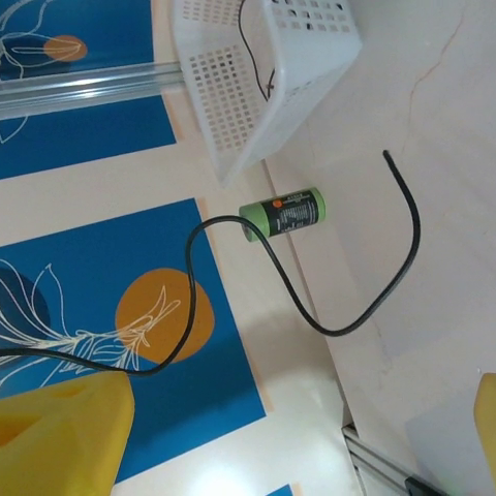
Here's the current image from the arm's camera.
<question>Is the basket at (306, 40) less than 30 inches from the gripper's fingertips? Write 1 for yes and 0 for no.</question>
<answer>1</answer>
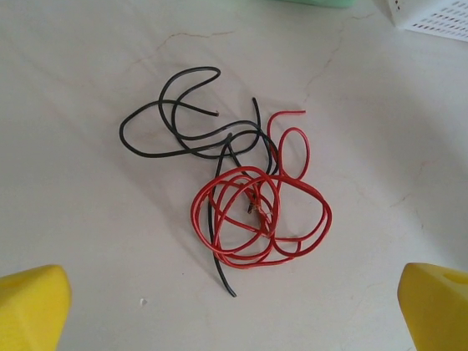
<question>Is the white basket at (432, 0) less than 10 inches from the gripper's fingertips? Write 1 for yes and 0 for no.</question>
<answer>0</answer>
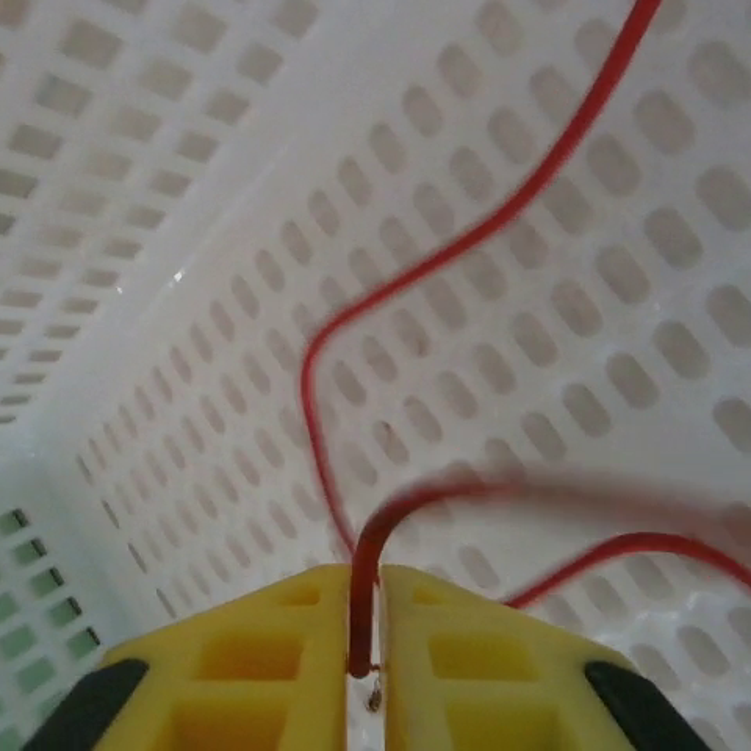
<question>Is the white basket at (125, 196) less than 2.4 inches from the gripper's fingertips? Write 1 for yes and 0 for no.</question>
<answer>0</answer>
